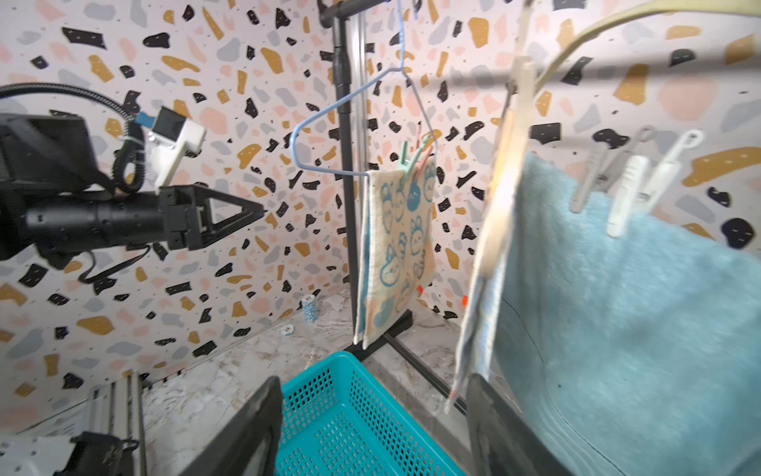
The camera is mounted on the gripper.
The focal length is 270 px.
Query: How far off are the gripper fingertips from the light-blue towel at (617, 308)? I need it in centimeters. Reply in plain English.
Result: Measured at the fingertips, my distance to the light-blue towel at (617, 308) is 21.8 cm.
